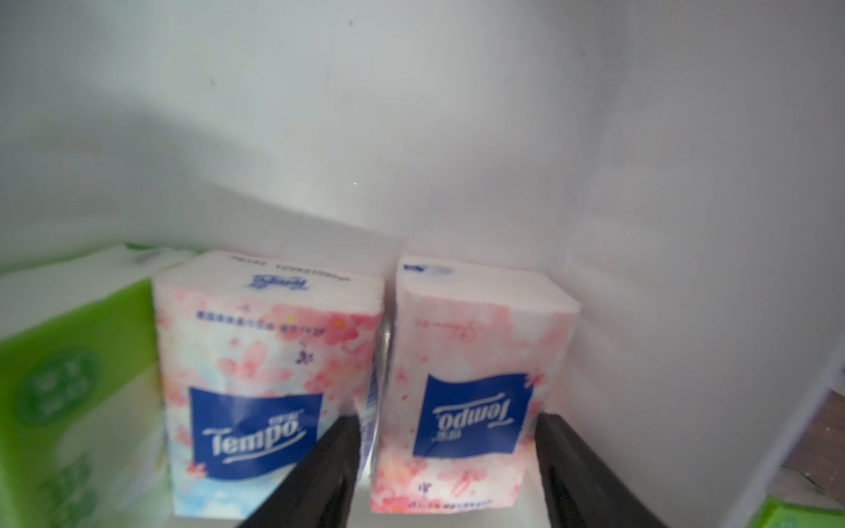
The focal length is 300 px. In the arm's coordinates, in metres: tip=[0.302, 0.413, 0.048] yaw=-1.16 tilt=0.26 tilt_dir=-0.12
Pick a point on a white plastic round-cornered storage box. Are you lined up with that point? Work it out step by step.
White plastic round-cornered storage box: pixel (605, 144)
Going straight down, the gripper lands at: (446, 437)
Error right in the picture ≈ 0.055 m
Error up in the picture ≈ 0.086 m
Picture right, in the arm's axes = (cos(yaw), sin(yaw)) = (cos(-1.16), sin(-1.16)) = (0.399, -0.917)
Picture up, in the arm's axes = (-sin(yaw), cos(yaw)) = (0.917, 0.399)
Move = error right × picture right + error up × picture up = 0.055 × (0.399, -0.917) + 0.086 × (0.917, 0.399) = (0.101, -0.016) m
Goal = tip + move = (0.302, 0.413) + (0.101, -0.016) = (0.403, 0.397) m
Length of the move = √(0.101² + (-0.016)²) = 0.102 m
Lined up (within 0.02 m)? 0.102 ≥ 0.02, so no
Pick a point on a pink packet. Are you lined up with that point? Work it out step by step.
Pink packet: pixel (485, 323)
Going straight down, the gripper lands at: (446, 437)
Error right in the picture ≈ 0.010 m
Error up in the picture ≈ 0.037 m
Picture right, in the arm's axes = (cos(yaw), sin(yaw)) = (cos(-1.16), sin(-1.16)) = (0.399, -0.917)
Picture up, in the arm's axes = (-sin(yaw), cos(yaw)) = (0.917, 0.399)
Move = error right × picture right + error up × picture up = 0.010 × (0.399, -0.917) + 0.037 × (0.917, 0.399) = (0.038, 0.006) m
Goal = tip + move = (0.302, 0.413) + (0.038, 0.006) = (0.340, 0.419) m
Length of the move = √(0.038² + 0.006²) = 0.038 m
Lined up (within 0.02 m)? 0.038 ≥ 0.02, so no
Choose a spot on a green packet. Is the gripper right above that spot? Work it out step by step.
Green packet: pixel (83, 459)
Going straight down, the gripper lands at: (446, 437)
Error right in the picture ≈ -0.087 m
Error up in the picture ≈ 0.015 m, after correcting for the viewing angle (in raw pixels, the point is below the landing spot)
Picture right, in the arm's axes = (cos(yaw), sin(yaw)) = (cos(-1.16), sin(-1.16)) = (0.399, -0.917)
Picture up, in the arm's axes = (-sin(yaw), cos(yaw)) = (0.917, 0.399)
Move = error right × picture right + error up × picture up = -0.087 × (0.399, -0.917) + 0.015 × (0.917, 0.399) = (-0.021, 0.086) m
Goal = tip + move = (0.302, 0.413) + (-0.021, 0.086) = (0.281, 0.499) m
Length of the move = √((-0.021)² + 0.086²) = 0.089 m
Lined up (within 0.02 m)? 0.089 ≥ 0.02, so no
